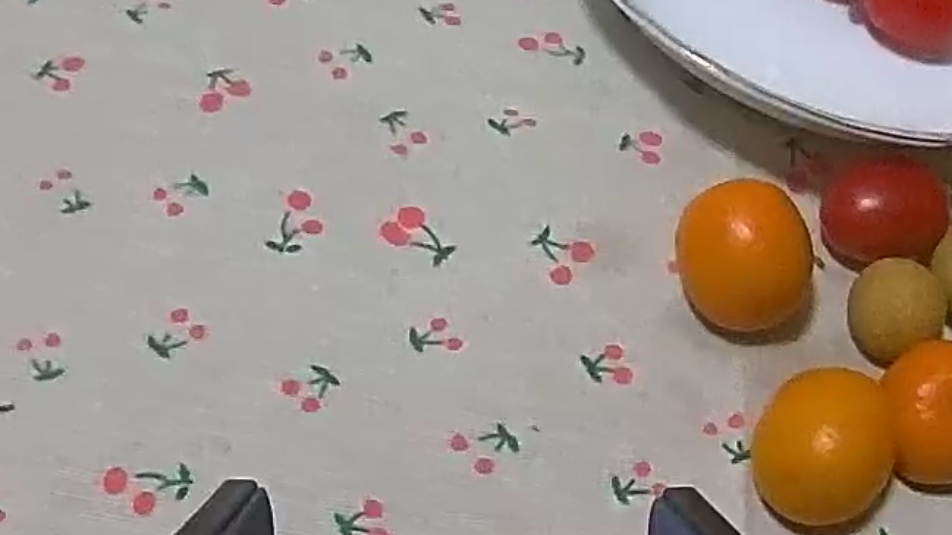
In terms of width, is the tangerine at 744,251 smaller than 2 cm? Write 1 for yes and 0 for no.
0
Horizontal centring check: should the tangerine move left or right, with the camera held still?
left
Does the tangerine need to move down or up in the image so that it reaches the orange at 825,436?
down
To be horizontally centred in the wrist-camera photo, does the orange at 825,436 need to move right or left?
left
